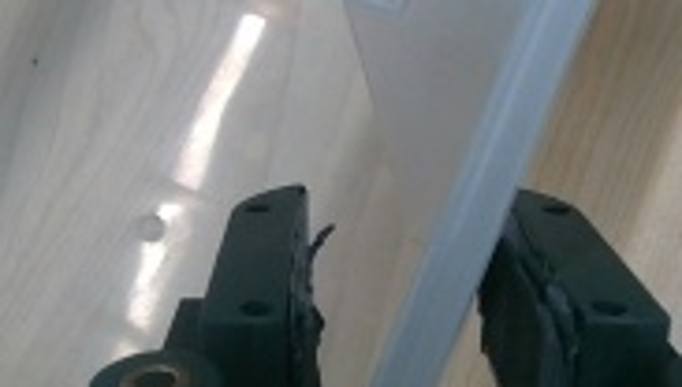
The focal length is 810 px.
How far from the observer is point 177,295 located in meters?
0.171

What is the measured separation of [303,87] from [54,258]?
67mm

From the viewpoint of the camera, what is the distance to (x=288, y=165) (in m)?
0.177

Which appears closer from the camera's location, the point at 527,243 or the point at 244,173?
the point at 527,243

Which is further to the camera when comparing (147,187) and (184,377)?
(147,187)

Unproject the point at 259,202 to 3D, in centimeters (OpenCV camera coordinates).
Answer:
(-1.0, 0.1, 10.3)

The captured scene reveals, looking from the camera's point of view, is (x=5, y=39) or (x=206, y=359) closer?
(x=206, y=359)

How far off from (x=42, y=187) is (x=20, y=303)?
0.027 meters

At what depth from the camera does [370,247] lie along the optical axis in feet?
0.554

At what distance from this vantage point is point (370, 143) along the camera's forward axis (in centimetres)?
17.6

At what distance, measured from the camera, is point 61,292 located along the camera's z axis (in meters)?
0.175

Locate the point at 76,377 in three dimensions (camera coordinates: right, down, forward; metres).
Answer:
(-0.056, 0.039, 0.169)

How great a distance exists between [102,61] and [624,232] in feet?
0.400

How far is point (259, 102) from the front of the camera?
0.182 metres

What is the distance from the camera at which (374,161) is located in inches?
6.87

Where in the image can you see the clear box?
[262,27]

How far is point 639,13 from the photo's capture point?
0.579 ft

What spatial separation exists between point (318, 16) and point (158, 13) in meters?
0.038
